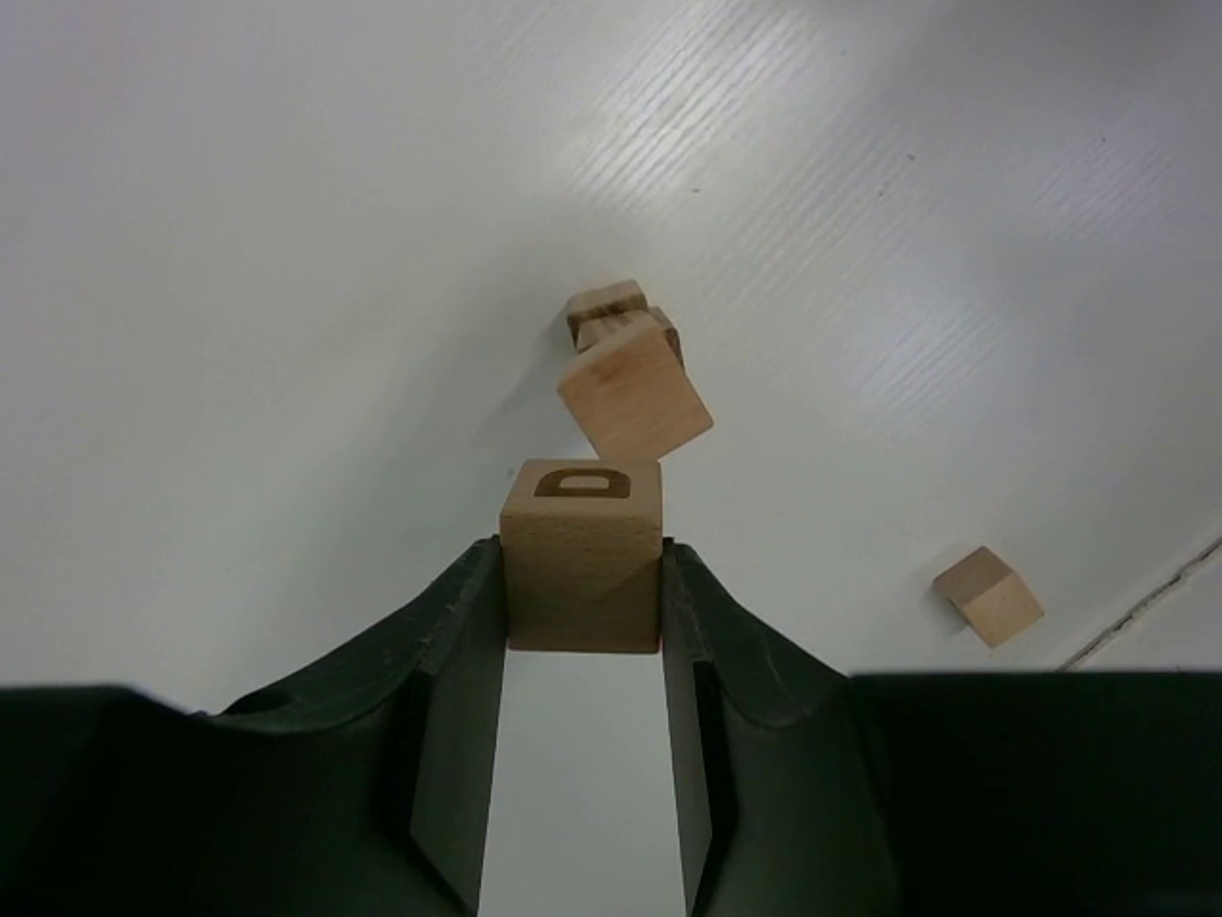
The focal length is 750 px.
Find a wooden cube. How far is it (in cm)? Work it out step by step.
Location: (631, 396)
Edges: (600, 342), (664, 453)
Apparent size = √((664 − 600)² + (453 − 342)²) = 128 px
True size ≈ 3.3 cm
Depth = focal length × true size / apparent size = 750 × 3.3 / 128 = 19.3 cm
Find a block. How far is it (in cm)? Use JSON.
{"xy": [579, 520], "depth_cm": 13.7}
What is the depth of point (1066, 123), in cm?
30.9
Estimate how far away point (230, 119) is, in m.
0.298
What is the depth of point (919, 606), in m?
0.377
